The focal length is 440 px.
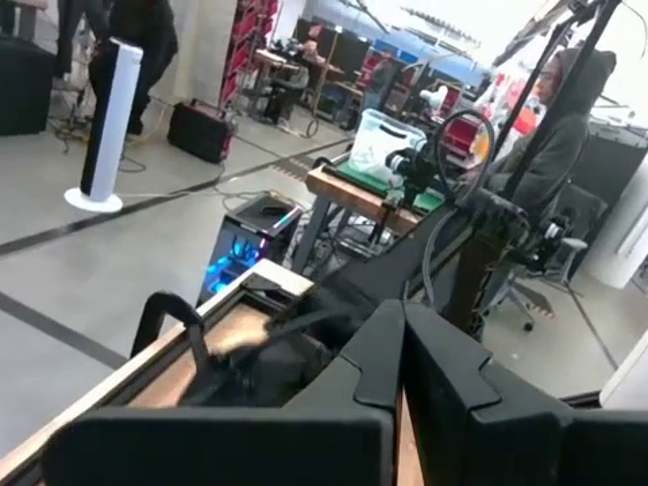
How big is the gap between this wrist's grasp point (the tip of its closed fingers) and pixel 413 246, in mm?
296

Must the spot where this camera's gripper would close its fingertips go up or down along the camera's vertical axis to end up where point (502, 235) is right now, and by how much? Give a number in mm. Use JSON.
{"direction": "up", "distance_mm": 28}

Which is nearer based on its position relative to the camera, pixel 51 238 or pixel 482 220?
pixel 482 220

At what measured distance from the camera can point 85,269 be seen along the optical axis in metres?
2.155

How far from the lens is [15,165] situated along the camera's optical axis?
282.0cm

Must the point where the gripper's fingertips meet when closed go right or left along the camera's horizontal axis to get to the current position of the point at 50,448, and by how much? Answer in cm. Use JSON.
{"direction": "left", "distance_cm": 4.3}

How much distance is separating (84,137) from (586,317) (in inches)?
185.46

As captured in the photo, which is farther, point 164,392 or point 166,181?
point 166,181

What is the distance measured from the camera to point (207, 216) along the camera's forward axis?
123.54 inches

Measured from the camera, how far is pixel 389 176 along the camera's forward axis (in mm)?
1995

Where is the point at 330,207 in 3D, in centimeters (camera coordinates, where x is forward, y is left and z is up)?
(191.5, -3.1, 15.6)

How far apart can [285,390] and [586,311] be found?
4785 millimetres

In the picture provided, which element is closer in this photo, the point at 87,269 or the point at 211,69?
the point at 87,269

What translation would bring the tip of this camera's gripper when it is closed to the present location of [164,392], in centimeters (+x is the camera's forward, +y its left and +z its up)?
(45.1, 21.7, -16.5)

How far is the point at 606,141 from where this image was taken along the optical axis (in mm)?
4551

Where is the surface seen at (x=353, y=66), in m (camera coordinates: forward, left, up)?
(5.357, -0.367, 2.161)

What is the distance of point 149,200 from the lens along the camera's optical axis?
3.037m

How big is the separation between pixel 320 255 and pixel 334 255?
0.111m

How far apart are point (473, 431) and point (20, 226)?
269.2 cm

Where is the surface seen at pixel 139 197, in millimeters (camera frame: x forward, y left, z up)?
(3029, 1214, 300)

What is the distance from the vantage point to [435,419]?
0.241ft

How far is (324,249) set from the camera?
9.489ft

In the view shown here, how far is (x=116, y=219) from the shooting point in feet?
8.765

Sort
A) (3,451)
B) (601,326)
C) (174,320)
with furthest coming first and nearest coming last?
(601,326) → (3,451) → (174,320)

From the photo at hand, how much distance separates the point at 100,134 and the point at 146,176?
884mm

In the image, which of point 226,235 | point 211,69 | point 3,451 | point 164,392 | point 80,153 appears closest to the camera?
point 164,392

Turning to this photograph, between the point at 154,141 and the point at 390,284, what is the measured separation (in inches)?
163.84
